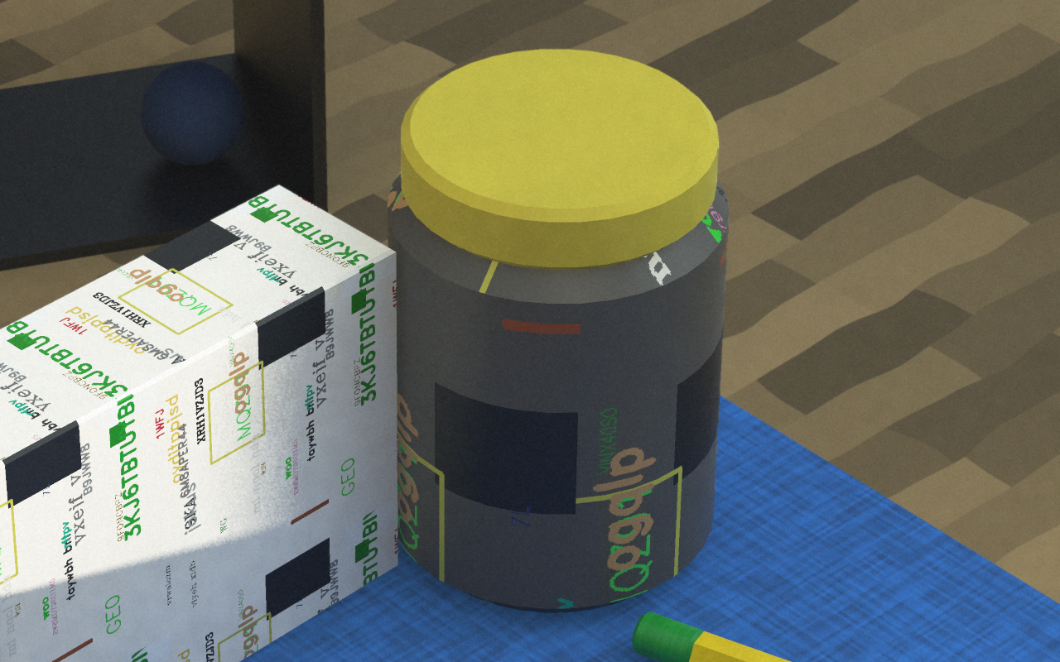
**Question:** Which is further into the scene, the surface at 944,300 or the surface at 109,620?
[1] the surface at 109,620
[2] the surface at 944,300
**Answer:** [2]

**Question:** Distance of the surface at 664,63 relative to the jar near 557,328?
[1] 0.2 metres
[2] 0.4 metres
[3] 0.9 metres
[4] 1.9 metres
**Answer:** [4]

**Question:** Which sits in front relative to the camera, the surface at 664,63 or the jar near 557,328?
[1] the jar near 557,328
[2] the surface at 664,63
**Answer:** [1]

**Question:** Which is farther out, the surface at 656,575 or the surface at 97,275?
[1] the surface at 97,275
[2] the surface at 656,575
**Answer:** [1]

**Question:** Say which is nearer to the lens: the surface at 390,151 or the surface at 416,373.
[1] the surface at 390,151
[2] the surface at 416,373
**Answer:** [2]

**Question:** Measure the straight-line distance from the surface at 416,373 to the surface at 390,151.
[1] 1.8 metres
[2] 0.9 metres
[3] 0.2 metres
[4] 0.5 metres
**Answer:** [1]

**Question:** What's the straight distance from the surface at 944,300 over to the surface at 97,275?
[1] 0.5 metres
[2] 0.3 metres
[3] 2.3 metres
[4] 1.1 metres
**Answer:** [1]

